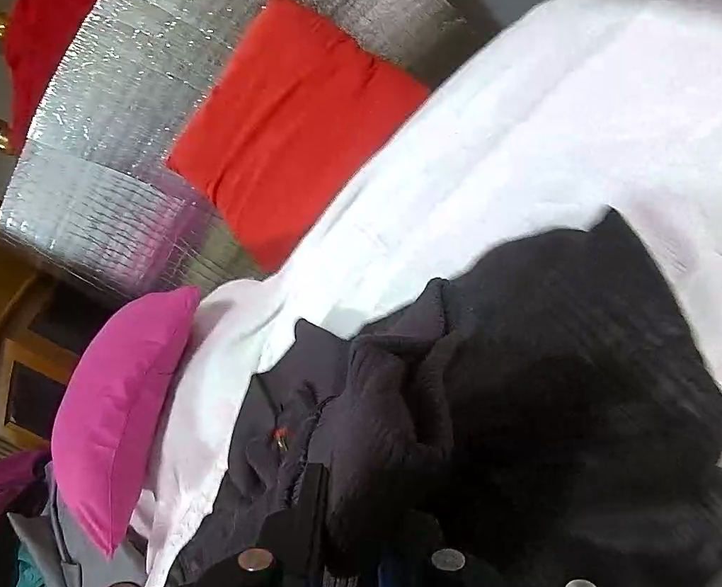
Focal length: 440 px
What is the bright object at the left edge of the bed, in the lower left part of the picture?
A pink pillow
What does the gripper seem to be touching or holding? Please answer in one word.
Clothing
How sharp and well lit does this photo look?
It is brightly lit but a bit soft, with the white bedding looking washed out.
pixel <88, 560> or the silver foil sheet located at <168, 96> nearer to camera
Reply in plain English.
Pixel <88, 560> sits closer.
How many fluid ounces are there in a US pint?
There are 16 US fluid ounces in a US pint.
